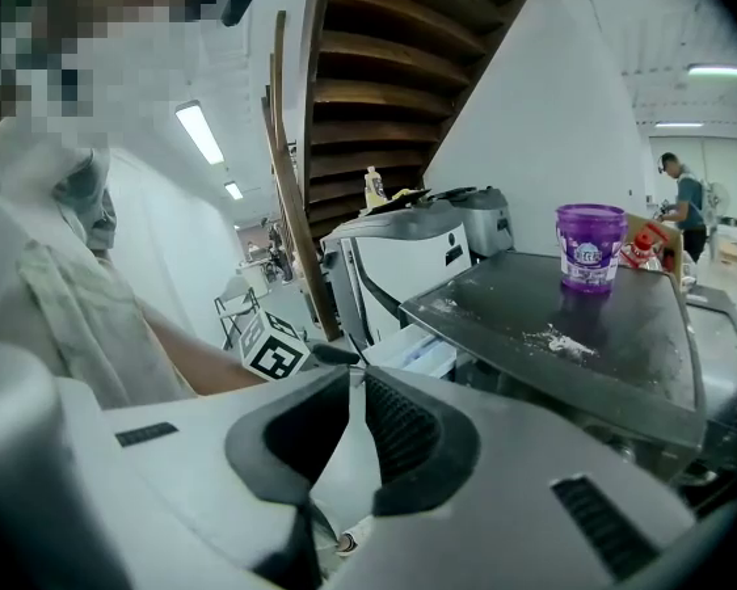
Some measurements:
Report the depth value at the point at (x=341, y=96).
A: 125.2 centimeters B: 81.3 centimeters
B
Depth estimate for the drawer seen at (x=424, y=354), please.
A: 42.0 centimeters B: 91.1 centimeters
A
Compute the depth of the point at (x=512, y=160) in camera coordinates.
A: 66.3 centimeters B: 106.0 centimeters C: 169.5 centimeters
B
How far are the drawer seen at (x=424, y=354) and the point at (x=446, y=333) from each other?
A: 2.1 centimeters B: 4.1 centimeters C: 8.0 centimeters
C
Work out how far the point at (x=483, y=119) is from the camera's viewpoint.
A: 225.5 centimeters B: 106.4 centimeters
B
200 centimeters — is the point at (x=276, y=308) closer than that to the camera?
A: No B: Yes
A
